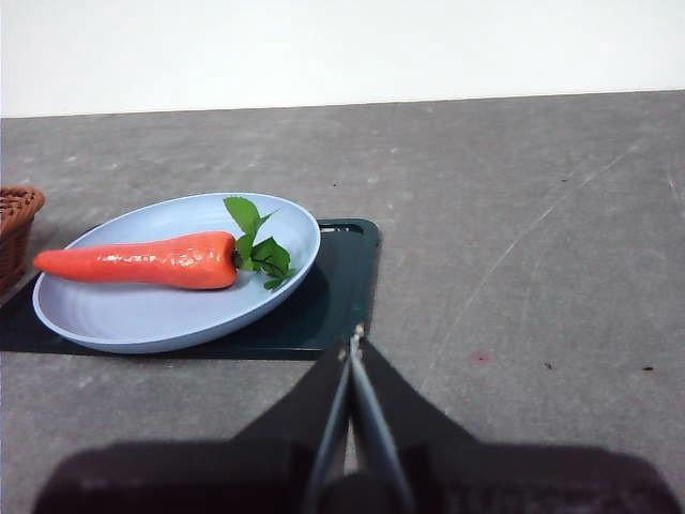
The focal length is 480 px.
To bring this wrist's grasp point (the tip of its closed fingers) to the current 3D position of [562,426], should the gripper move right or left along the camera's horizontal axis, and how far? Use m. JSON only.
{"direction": "right", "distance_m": 0.106}

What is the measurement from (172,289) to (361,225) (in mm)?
161

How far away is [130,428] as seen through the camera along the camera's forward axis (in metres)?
0.268

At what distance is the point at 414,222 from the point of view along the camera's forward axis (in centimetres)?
43.1

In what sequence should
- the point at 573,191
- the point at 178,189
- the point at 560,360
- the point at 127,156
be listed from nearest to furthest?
the point at 560,360
the point at 573,191
the point at 178,189
the point at 127,156

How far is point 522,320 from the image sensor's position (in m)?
0.312

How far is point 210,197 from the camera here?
443mm

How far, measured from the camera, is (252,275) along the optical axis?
361mm

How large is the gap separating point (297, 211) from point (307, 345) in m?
0.137

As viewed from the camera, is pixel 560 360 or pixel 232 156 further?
pixel 232 156

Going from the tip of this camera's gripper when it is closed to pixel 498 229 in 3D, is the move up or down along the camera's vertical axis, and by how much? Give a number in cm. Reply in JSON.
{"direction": "up", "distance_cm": 5.1}

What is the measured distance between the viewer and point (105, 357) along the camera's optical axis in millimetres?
317

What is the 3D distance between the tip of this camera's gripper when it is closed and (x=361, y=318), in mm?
195

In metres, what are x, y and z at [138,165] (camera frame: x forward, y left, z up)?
(0.604, 0.265, 0.112)

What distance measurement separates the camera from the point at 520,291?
0.337 metres

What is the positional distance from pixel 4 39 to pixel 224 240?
0.704 m

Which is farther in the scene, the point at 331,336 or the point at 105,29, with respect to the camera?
the point at 105,29

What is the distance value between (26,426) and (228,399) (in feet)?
0.378

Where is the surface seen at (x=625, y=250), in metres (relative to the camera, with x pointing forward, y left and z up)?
(0.368, -0.208, 0.004)

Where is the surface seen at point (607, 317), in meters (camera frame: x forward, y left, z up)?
(0.308, -0.163, -0.039)

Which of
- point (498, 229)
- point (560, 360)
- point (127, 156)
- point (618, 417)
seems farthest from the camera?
point (127, 156)

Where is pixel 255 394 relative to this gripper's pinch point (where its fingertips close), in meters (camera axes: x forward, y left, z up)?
(0.158, 0.057, -0.051)

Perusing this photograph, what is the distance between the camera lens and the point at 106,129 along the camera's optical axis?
0.742 meters

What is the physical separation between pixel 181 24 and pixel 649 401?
74.0cm

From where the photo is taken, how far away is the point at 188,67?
749 millimetres

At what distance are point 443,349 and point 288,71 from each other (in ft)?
1.870
